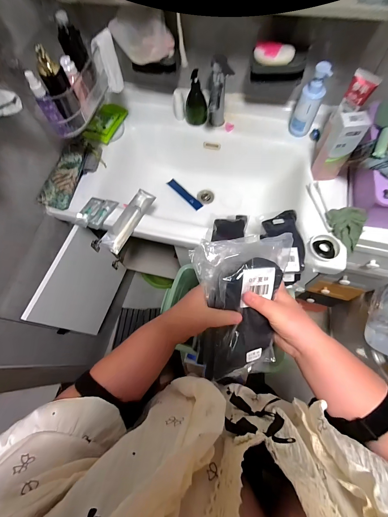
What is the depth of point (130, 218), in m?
0.646
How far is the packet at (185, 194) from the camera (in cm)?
84.3
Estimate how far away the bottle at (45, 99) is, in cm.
50.4
